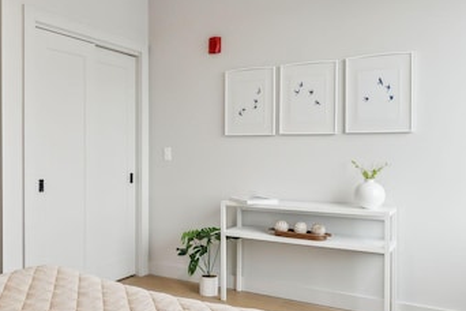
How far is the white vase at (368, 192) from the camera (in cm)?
300.6
